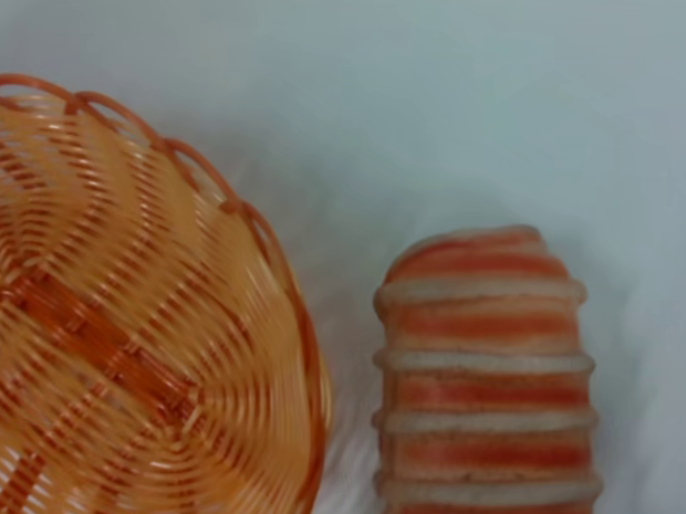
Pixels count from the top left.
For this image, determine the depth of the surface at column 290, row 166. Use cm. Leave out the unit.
23.9
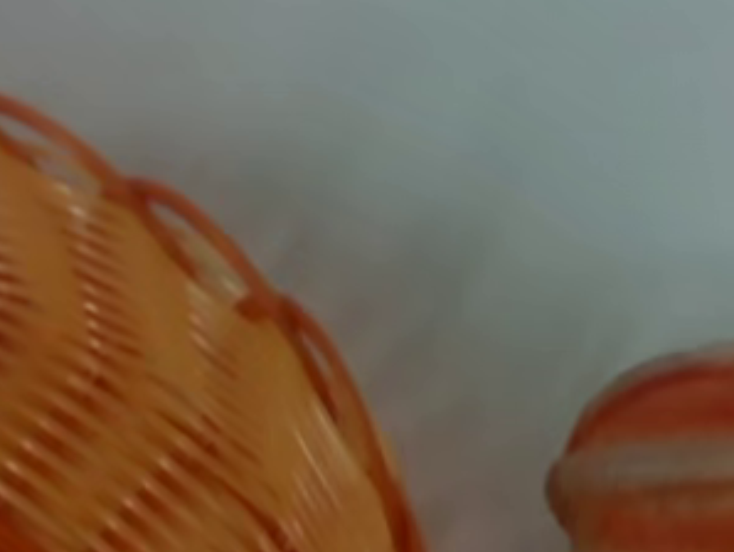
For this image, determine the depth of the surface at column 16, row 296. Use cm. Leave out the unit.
26.5
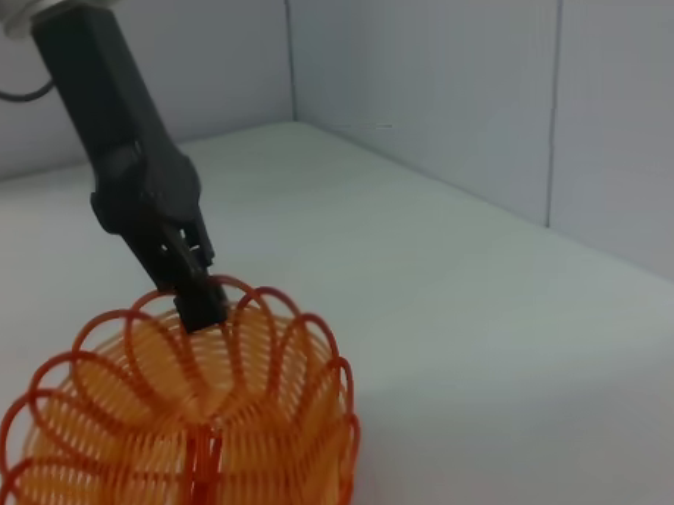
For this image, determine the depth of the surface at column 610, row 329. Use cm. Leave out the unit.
49.9
